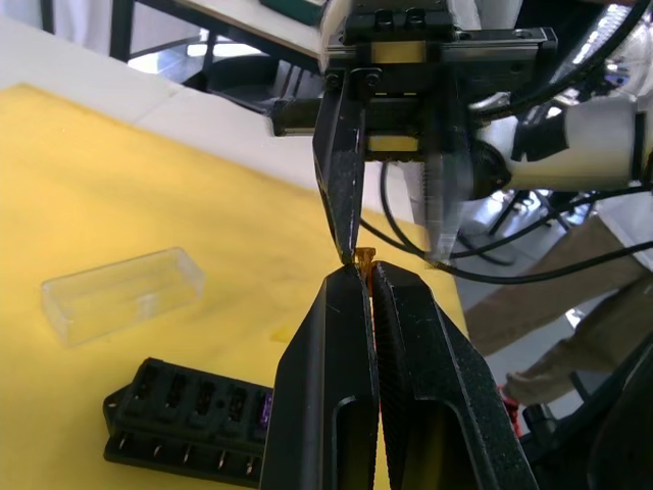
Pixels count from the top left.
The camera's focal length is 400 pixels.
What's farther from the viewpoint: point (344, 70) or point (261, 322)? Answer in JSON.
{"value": "point (261, 322)"}

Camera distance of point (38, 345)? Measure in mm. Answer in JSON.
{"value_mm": 224}

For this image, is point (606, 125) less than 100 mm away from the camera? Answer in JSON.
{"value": false}

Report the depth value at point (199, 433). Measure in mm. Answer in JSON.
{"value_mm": 192}

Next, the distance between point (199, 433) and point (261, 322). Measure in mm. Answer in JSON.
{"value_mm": 110}

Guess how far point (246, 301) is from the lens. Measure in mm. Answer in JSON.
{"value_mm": 306}

